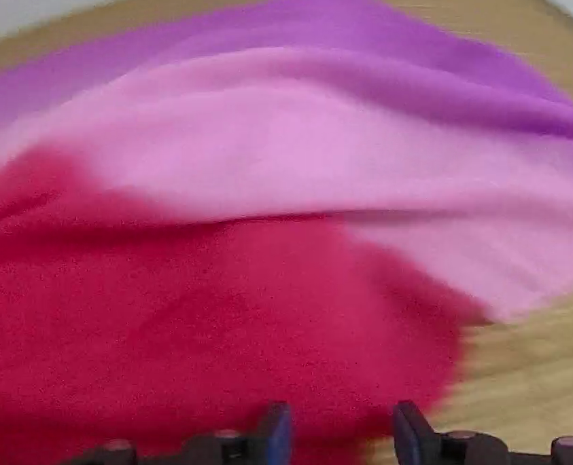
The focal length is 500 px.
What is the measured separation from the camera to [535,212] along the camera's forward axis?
0.239 meters

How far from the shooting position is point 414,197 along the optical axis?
23.9cm

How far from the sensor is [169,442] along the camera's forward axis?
15.5 cm

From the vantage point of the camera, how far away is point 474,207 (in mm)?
240

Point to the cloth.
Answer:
(170, 307)

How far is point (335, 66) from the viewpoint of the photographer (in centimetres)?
32.4

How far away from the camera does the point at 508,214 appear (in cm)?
24.0

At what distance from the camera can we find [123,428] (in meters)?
0.159

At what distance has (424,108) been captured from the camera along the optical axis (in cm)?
30.5
